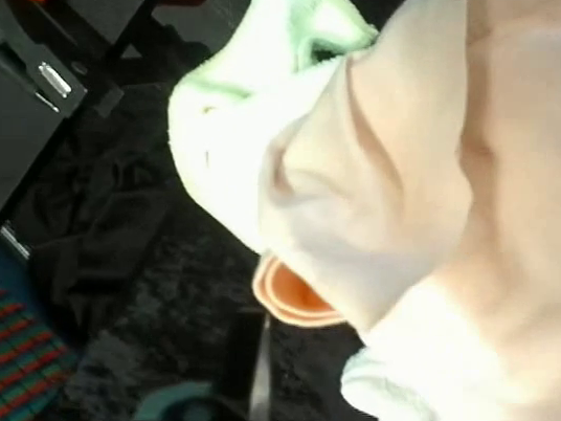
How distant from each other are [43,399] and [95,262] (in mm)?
268

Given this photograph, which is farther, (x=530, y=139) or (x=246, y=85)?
(x=246, y=85)

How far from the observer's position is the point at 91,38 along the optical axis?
40.2 centimetres

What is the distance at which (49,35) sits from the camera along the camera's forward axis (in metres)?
0.381

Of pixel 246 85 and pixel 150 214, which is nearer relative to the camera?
pixel 246 85

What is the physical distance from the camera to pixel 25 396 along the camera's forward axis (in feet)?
4.215

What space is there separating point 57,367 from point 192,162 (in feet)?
3.679

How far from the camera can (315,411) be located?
1.319 feet

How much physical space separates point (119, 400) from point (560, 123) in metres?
0.320

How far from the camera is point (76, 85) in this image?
36.7 cm

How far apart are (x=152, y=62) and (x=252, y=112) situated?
0.118 m

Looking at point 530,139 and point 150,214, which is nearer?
point 530,139

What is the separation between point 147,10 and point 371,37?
0.428 ft

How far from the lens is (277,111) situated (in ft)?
1.035

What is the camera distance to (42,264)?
150.9 cm

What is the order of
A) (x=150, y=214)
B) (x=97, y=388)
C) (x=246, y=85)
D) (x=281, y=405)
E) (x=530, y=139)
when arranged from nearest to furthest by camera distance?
(x=530, y=139), (x=246, y=85), (x=281, y=405), (x=97, y=388), (x=150, y=214)

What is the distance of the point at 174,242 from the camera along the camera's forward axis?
1.359ft

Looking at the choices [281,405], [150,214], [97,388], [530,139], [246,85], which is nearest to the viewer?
[530,139]

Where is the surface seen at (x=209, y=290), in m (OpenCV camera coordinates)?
(-0.037, 0.043, 0.413)

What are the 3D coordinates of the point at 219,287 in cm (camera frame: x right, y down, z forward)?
(-3.2, 4.1, 40.9)

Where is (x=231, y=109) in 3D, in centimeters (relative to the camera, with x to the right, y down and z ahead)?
(-2.1, -4.5, 34.5)

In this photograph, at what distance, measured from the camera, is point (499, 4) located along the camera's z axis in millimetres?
242

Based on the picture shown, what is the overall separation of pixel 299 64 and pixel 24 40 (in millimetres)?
139
